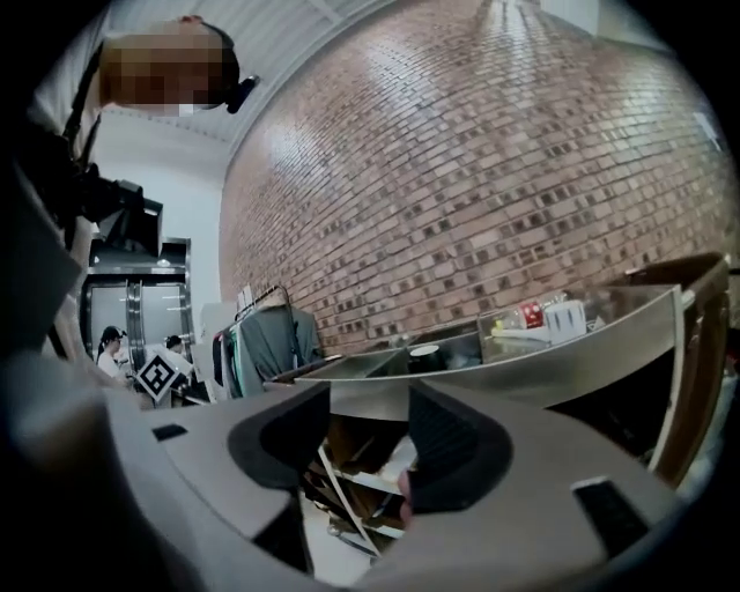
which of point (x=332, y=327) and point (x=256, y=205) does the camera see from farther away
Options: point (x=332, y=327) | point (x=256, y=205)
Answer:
point (x=256, y=205)
